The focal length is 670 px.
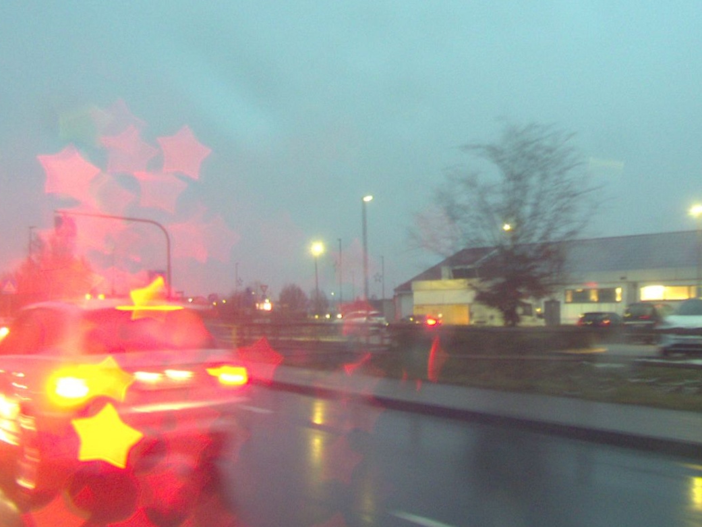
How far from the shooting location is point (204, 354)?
19.3ft

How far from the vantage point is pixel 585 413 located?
30.3ft

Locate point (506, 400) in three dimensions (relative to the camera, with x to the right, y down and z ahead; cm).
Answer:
(260, 220, 1092)

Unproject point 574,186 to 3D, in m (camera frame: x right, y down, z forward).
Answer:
(6.52, -2.18, 19.35)

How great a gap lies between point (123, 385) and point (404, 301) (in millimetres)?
60060

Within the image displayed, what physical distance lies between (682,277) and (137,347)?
145 feet

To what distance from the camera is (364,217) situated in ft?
94.2

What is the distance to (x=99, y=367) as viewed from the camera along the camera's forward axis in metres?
5.42

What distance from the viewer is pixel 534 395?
36.5 ft

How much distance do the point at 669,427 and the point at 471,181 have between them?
1353 centimetres

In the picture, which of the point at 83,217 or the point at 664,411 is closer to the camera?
the point at 664,411

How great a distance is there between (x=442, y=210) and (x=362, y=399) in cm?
1054

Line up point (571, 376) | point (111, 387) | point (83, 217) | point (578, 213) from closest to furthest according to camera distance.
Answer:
point (111, 387), point (571, 376), point (578, 213), point (83, 217)

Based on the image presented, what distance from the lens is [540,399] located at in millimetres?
10800

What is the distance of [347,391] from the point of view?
42.1ft

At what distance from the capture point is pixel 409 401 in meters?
11.1

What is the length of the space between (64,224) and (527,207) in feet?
67.9

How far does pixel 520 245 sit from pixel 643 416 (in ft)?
37.1

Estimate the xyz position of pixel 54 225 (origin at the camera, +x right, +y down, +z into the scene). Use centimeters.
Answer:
(-1280, -156, 3012)

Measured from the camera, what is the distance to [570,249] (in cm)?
2132

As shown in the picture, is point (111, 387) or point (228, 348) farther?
point (228, 348)

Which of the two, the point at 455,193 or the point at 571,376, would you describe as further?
the point at 455,193

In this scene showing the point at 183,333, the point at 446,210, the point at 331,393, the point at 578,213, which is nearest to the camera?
the point at 183,333
